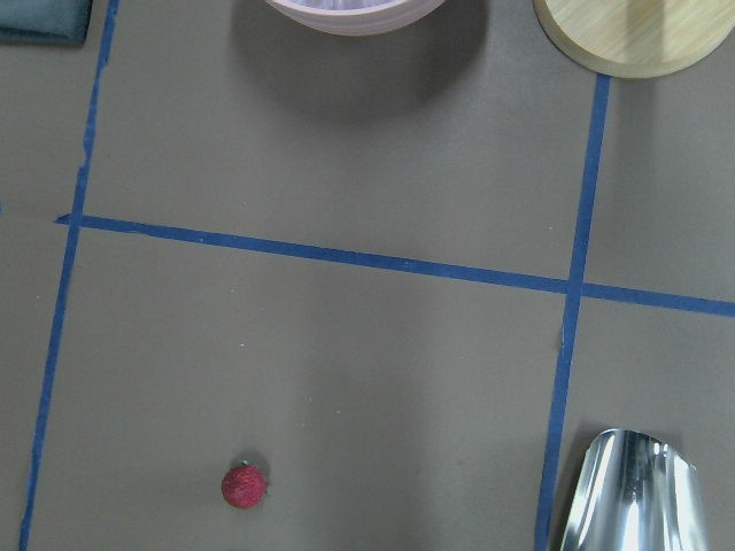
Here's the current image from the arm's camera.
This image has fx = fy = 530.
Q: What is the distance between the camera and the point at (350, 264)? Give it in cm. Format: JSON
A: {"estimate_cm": 40.4}
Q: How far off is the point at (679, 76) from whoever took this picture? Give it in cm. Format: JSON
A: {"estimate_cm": 37.8}
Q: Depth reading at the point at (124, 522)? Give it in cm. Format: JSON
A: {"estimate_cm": 41.8}
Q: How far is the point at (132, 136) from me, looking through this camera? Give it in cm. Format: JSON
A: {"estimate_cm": 43.4}
